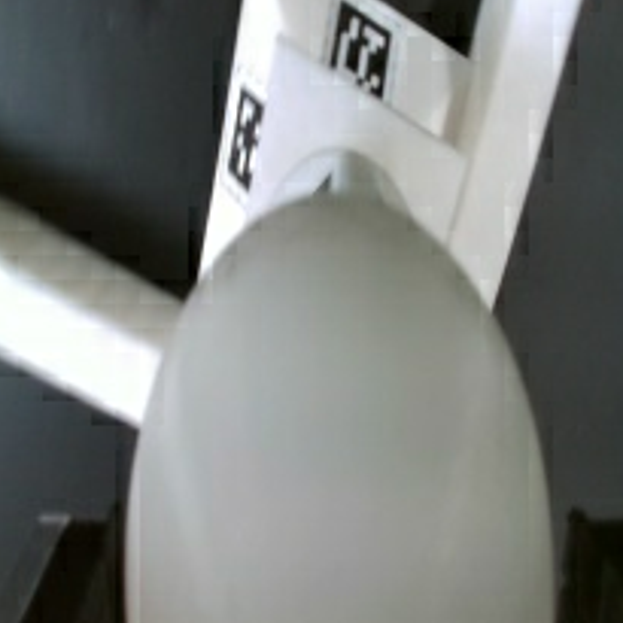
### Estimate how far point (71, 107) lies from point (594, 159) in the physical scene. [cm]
20.9 cm.

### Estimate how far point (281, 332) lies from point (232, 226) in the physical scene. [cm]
12.4 cm.

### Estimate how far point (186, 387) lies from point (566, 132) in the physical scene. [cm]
18.0 cm.

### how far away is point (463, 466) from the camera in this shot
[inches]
2.5 in.

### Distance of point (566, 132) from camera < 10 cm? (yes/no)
No.

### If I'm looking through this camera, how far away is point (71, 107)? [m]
0.187 m.

